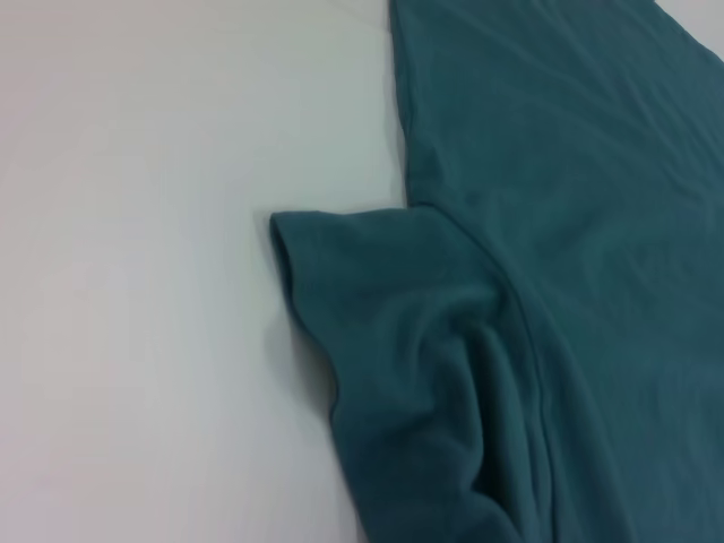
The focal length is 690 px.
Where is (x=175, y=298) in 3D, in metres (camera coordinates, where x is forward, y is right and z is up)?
(0.217, -0.056, -0.007)

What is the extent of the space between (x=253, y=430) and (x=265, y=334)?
0.034 m

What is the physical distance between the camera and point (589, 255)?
366 millimetres

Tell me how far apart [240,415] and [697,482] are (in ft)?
0.726

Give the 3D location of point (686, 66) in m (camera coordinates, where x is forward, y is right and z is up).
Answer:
(0.645, 0.307, 0.194)

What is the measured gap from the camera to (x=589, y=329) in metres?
0.328

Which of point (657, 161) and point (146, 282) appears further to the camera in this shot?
point (657, 161)

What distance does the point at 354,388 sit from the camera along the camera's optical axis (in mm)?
233

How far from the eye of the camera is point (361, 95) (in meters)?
0.331

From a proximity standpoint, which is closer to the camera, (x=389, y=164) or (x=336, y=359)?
(x=336, y=359)

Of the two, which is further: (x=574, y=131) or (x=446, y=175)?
(x=574, y=131)

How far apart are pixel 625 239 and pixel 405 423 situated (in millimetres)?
223

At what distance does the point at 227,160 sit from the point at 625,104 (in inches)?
14.19

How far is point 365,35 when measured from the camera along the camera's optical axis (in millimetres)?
360

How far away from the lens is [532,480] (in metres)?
0.262

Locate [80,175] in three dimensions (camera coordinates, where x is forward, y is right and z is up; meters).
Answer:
(0.221, -0.087, 0.032)

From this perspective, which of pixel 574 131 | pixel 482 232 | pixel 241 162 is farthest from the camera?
pixel 574 131

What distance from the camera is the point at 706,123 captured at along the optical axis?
1.945ft

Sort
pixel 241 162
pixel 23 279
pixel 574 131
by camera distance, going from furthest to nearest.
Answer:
pixel 574 131 → pixel 241 162 → pixel 23 279

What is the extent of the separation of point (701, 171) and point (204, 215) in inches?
16.96

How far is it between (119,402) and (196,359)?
0.027 m

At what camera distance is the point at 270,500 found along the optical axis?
0.201 m

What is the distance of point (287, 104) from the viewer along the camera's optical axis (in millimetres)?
297
